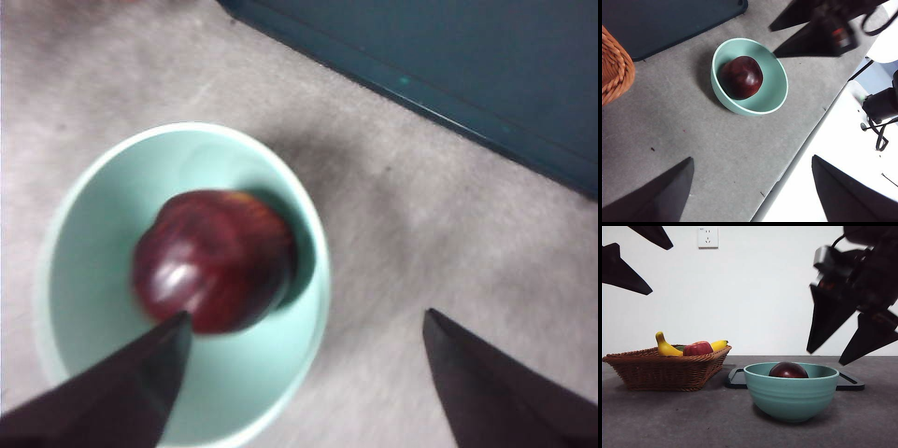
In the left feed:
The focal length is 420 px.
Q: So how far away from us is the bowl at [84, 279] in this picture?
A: 18.9 centimeters, roughly.
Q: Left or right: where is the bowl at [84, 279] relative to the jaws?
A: The bowl at [84, 279]? left.
